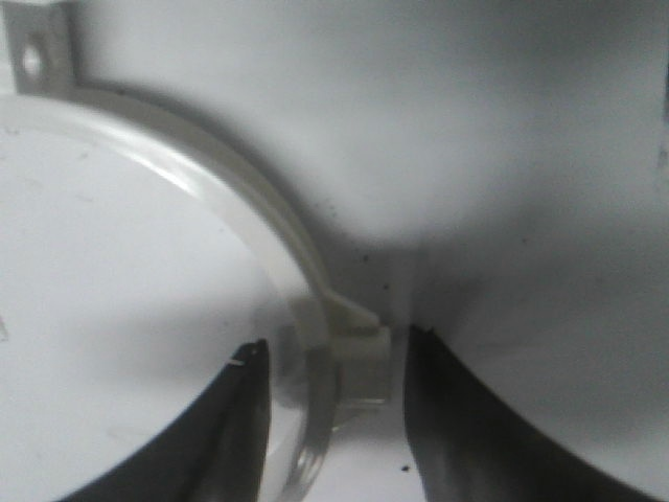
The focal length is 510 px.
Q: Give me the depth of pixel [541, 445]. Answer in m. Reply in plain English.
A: About 0.073 m.
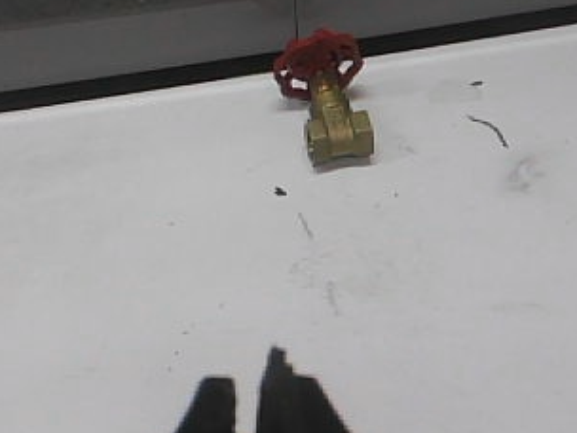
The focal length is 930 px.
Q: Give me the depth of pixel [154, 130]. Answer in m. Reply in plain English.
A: About 0.539 m.
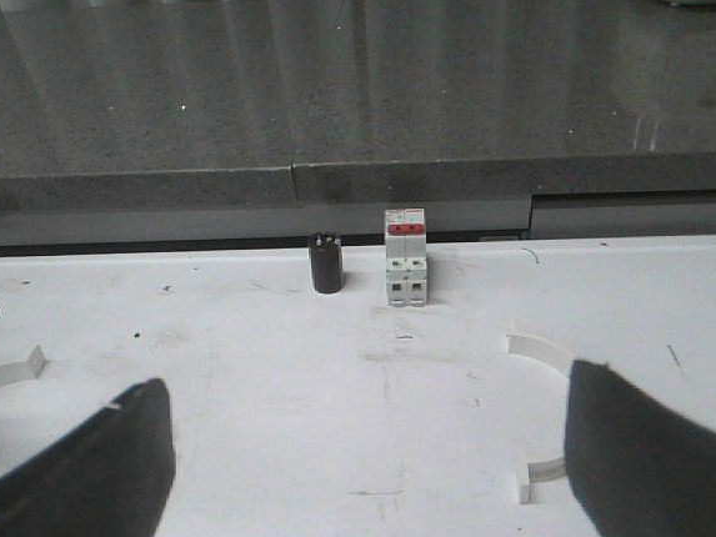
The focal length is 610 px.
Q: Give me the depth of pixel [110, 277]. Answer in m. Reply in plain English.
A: About 0.613 m.
